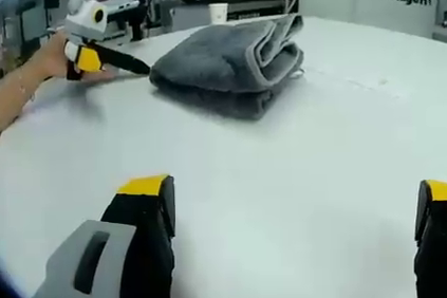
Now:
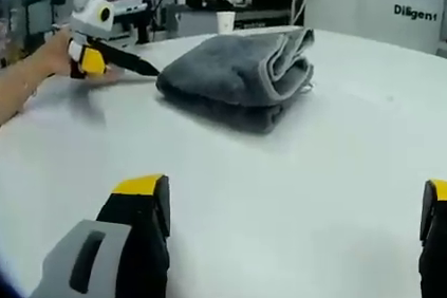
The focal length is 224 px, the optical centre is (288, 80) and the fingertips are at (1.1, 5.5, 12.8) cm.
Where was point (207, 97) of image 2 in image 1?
[198, 87]
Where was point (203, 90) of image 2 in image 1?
[194, 80]
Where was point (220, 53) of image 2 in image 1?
[210, 43]
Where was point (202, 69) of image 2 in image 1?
[192, 60]
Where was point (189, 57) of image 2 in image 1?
[180, 49]
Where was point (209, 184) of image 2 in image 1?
[203, 173]
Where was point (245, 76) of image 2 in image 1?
[234, 64]
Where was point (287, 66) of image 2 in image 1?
[276, 51]
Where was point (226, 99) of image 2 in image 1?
[216, 87]
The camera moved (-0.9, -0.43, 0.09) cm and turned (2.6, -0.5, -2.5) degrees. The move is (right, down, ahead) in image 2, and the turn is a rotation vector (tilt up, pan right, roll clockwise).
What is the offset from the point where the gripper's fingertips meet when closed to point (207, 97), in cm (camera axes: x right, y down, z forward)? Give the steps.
Same point in image 1: (198, 87)
Lens distortion: small
Corrected for the turn = (198, 87) rotated by (-2.6, 0.5, 2.5) degrees = (200, 93)
Parallax in x = 200 − 207 = -7 px, too small to triangulate
Depth by eye ≈ 24.3 cm
Right of the camera ≈ -9.2 cm
Down from the camera ≈ 2.0 cm
Offset = (right, down, depth) − fingertips = (-9.2, 2.0, 24.3) − (1.1, 5.5, 12.8) = (-10.3, -3.5, 11.5) cm
If I closed now, would that point be between the fingertips? no
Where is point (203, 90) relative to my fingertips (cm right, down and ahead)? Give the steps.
Same point in image 1: (194, 80)
Lens distortion: small
Corrected for the turn = (194, 80) rotated by (-2.6, 0.5, 2.5) degrees = (196, 86)
Parallax in x = 196 − 203 = -7 px, too small to triangulate
Depth by eye ≈ 23.8 cm
Right of the camera ≈ -9.5 cm
Down from the camera ≈ 1.2 cm
Offset = (right, down, depth) − fingertips = (-9.5, 1.2, 23.8) − (1.1, 5.5, 12.8) = (-10.6, -4.3, 11.0) cm
If I closed now, would that point be between the fingertips? no
